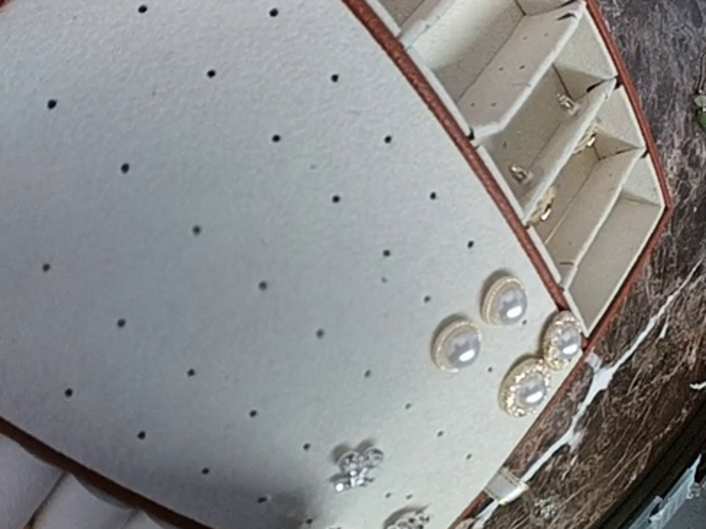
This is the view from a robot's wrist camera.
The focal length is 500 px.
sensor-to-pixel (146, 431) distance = 7.4 cm
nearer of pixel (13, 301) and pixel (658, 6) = Pixel (13, 301)
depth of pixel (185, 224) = 7.1 cm
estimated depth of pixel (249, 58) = 7.0 cm
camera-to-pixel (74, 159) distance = 6.1 cm
